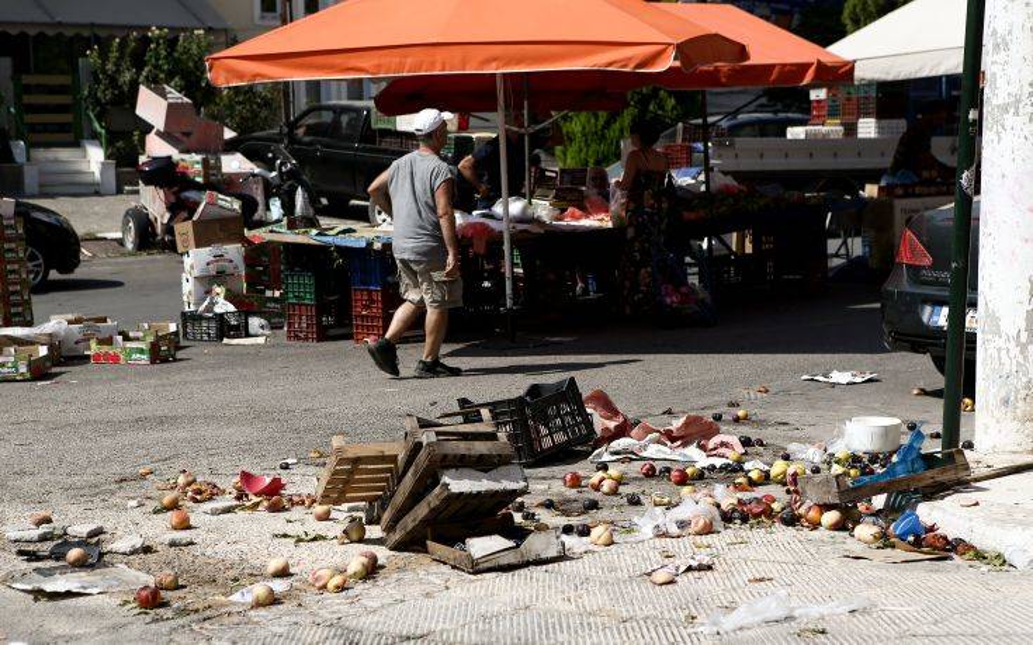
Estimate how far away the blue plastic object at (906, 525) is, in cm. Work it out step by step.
Edges: (893, 535), (920, 518)
Real size ~ 13.6 cm
Size in the image = sqrt((920 - 893)**2 + (535 - 518)**2) = 32 px
Focal length ~ 1530 px
Distance = focal length * real size / size in the image = 1530 * 13.6 / 32 = 650.2 cm
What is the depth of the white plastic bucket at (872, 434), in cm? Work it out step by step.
Edges: (842, 434), (901, 434)
Real size ~ 31.4 cm
Size in the image = 901 - 842 = 59 px
Distance = focal length * real size / size in the image = 1530 * 31.4 / 59 = 814.3 cm
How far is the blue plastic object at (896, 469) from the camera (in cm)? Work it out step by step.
Edges: (853, 486), (921, 429)
Real size ~ 41.0 cm
Size in the image = sqrt((921 - 853)**2 + (486 - 429)**2) = 89 px
Distance = focal length * real size / size in the image = 1530 * 41.0 / 89 = 704.8 cm
